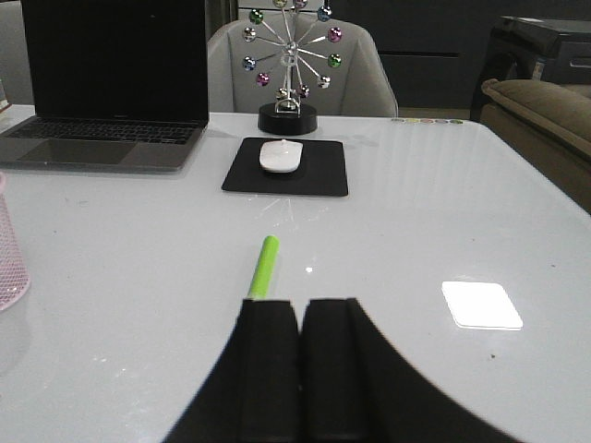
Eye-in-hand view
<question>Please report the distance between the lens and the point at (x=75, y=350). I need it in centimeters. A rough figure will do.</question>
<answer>roughly 34 cm</answer>
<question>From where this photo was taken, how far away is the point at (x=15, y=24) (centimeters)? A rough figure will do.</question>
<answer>roughly 110 cm</answer>
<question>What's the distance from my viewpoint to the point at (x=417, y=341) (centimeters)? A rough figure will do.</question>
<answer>roughly 36 cm</answer>
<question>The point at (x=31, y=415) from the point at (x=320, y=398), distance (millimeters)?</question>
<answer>roughly 283 mm</answer>
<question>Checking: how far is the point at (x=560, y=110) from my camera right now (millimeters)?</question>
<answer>roughly 1268 mm</answer>
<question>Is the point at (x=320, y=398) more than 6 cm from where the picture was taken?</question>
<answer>yes</answer>
